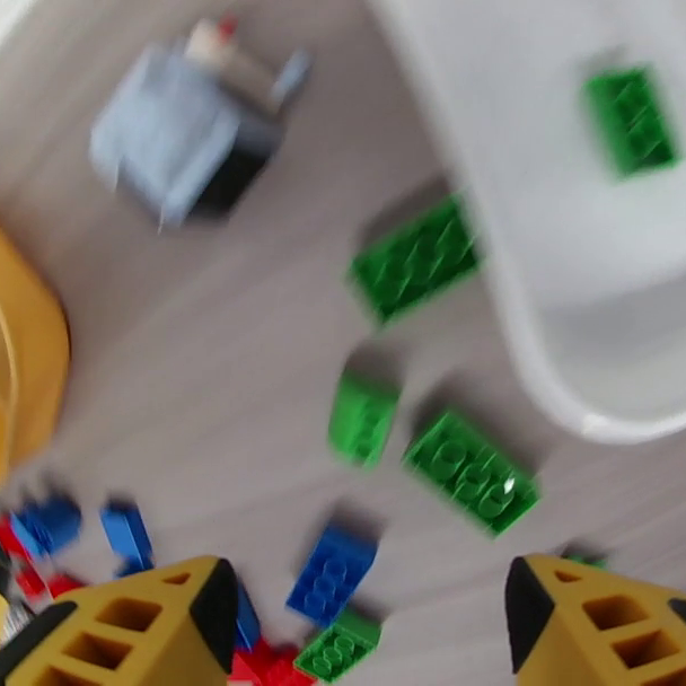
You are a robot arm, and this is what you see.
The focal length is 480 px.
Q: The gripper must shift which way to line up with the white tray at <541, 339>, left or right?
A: Right, no doubt.
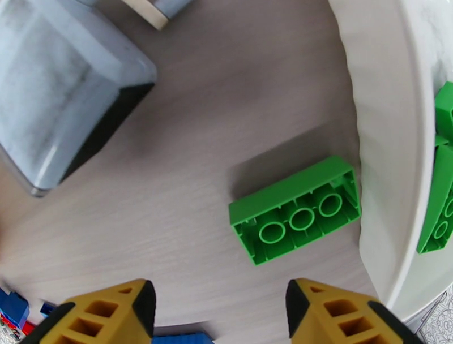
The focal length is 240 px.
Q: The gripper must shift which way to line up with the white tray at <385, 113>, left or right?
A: Right, no doubt.
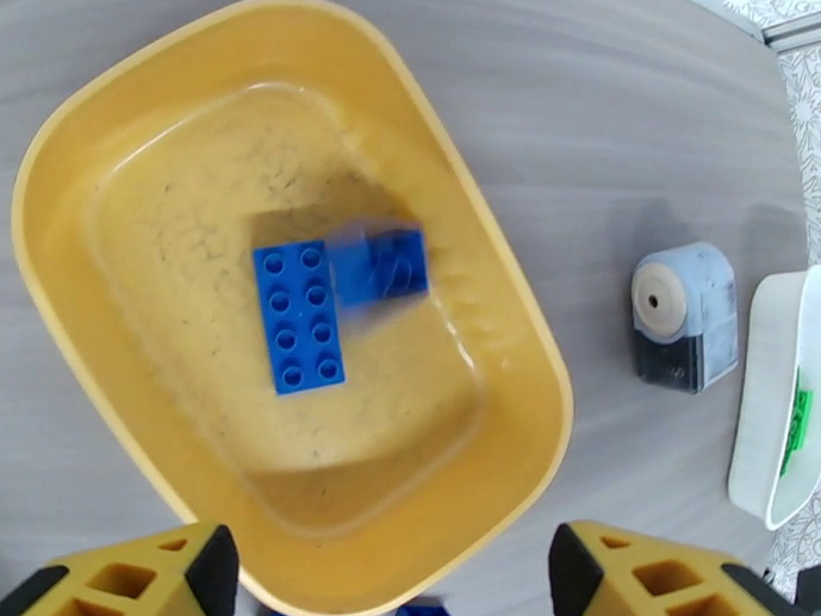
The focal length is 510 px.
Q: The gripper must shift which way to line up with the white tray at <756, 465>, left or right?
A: Right, no doubt.
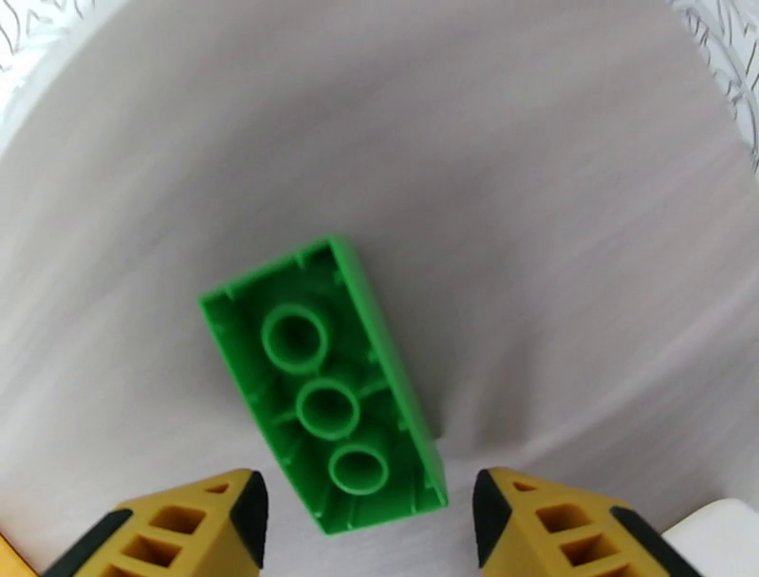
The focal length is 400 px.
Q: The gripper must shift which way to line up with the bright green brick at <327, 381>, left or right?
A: Left, no doubt.
